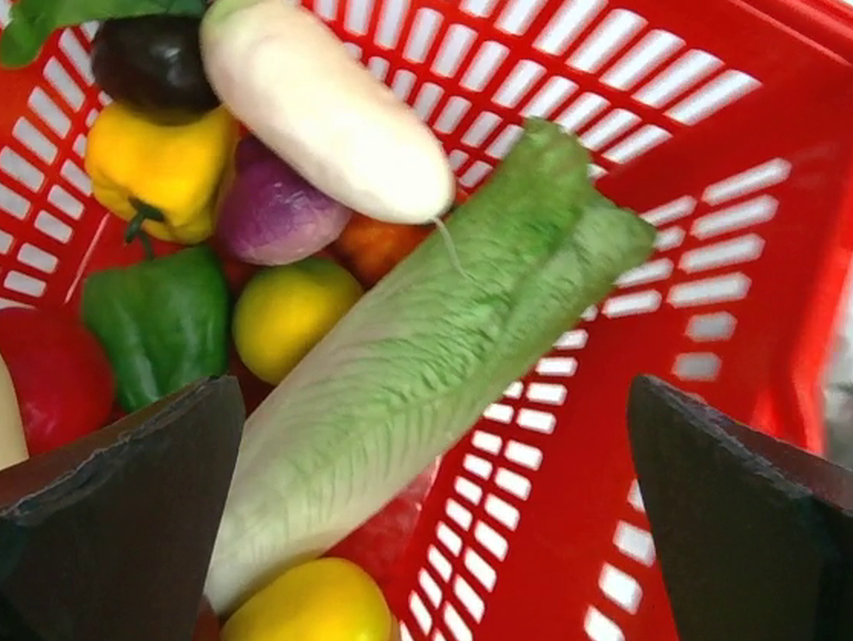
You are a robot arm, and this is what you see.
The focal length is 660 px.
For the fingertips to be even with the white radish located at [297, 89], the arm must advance 0.16 m.
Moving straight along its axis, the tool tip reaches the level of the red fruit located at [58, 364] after 0.08 m.
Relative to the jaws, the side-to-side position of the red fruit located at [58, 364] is 0.16 m left.
